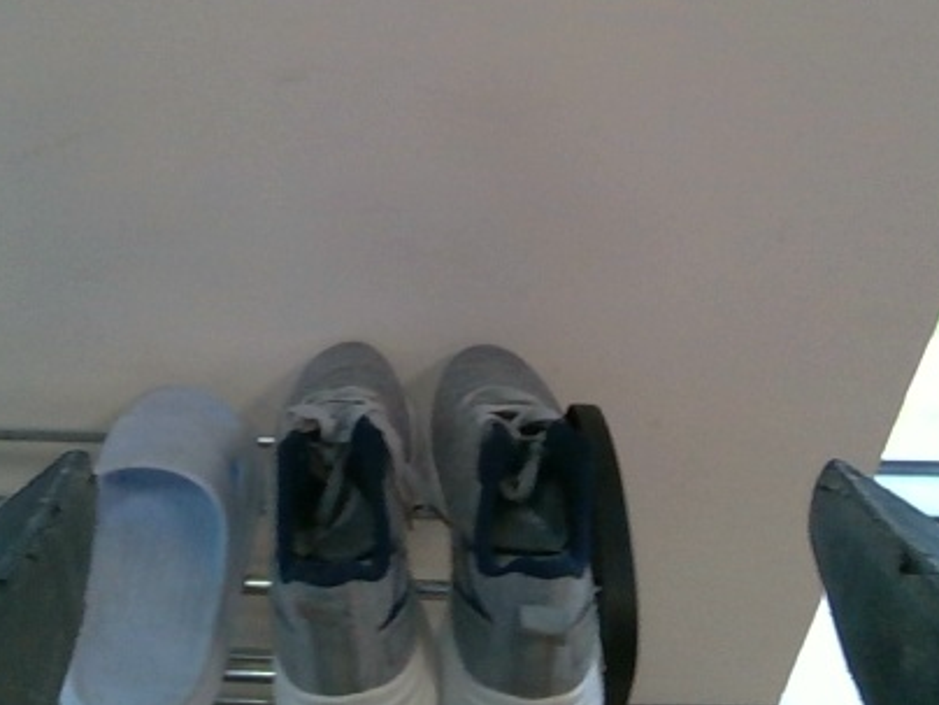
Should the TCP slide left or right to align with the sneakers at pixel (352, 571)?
left
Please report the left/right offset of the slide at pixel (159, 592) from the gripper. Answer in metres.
left: 0.127
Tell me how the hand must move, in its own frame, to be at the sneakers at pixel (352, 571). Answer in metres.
left: 0.022, down: 0.273, forward: 0.236
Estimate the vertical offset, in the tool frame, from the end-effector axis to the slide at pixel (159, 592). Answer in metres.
down: 0.324
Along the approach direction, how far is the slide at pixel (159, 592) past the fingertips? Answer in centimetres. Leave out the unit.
26.7
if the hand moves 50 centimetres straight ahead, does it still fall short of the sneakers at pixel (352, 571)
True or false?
False
